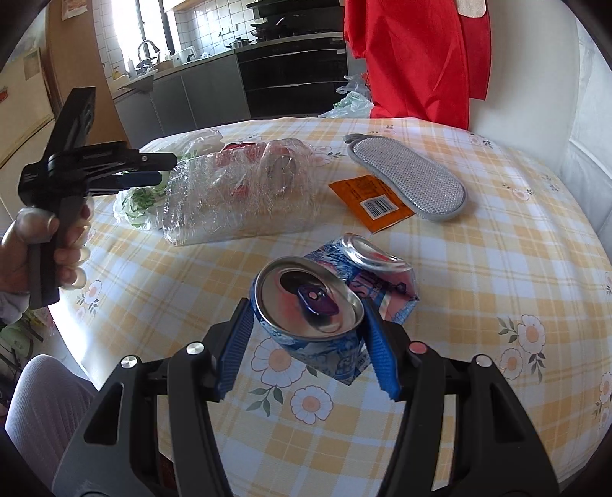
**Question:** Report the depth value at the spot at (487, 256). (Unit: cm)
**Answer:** 18.1

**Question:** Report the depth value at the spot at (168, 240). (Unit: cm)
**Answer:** 24.1

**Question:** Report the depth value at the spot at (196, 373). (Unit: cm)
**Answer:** 6.1

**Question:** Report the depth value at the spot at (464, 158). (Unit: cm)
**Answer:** 31.0

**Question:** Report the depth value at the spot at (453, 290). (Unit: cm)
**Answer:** 16.6

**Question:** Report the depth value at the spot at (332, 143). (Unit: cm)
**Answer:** 36.6

